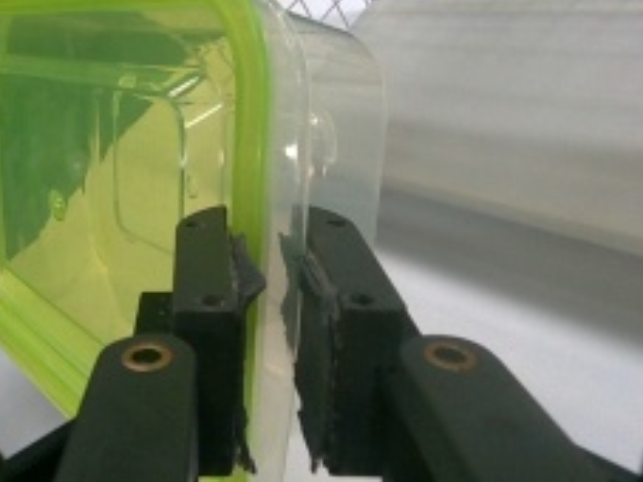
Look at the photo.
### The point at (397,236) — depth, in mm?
Around 343 millimeters.

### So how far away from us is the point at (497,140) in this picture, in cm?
Around 33.9 centimeters.

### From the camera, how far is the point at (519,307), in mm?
Around 291 millimeters.

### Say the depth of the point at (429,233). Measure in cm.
Around 33.6 centimeters.

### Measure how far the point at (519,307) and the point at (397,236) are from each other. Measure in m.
Around 0.076 meters.

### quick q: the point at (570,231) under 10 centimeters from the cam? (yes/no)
No.

